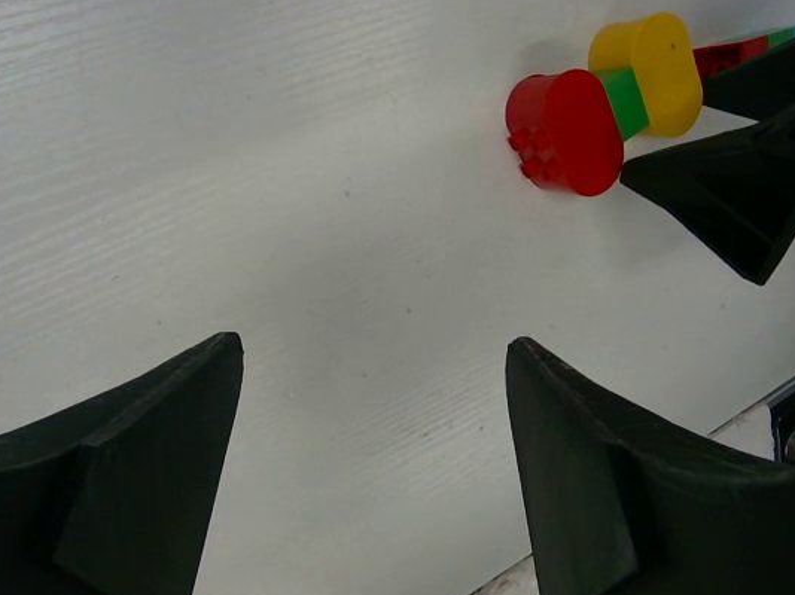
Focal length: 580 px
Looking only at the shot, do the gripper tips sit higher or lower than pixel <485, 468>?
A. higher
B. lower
A.

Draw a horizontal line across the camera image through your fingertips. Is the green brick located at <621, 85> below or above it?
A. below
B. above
B.

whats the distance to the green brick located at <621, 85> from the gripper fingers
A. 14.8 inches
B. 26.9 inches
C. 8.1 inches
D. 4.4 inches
C.

